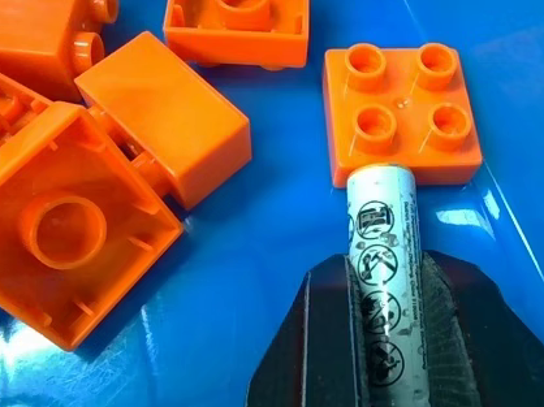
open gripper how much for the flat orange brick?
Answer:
To grasp the flat orange brick, the gripper must open about 3.3 centimeters.
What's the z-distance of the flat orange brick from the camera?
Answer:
The range from the camera to the flat orange brick is 11.5 centimeters.
